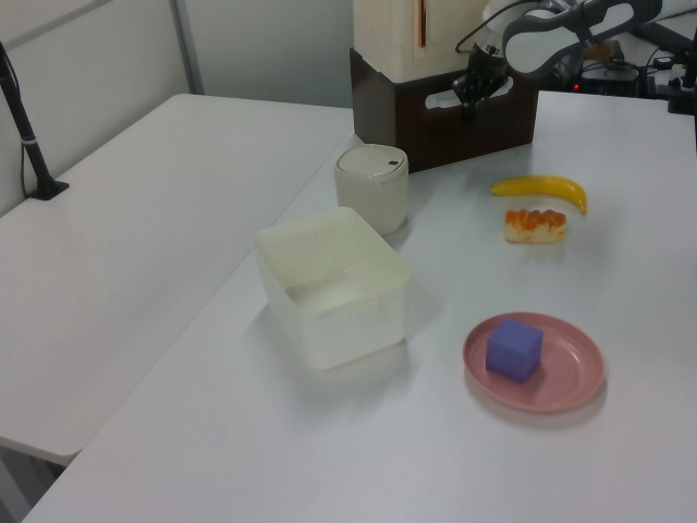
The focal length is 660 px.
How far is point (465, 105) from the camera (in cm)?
137.9
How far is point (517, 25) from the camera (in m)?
1.070
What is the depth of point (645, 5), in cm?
94.2
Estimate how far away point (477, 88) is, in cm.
132.2
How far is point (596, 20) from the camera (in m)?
0.986
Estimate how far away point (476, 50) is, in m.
1.254
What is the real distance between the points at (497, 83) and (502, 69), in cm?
8.1
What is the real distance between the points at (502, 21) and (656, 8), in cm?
28.5
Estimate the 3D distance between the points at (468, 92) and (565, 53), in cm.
32.3
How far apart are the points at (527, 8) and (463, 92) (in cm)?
22.6
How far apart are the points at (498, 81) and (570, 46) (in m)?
0.317
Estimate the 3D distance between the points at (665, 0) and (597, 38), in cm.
10.3
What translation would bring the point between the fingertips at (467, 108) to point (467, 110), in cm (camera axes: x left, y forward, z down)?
0.2, -1.1, 0.7
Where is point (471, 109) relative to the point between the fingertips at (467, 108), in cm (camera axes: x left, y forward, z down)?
-0.5, -1.3, 0.5
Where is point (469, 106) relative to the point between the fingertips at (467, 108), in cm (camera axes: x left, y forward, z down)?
0.0, -2.3, 0.1
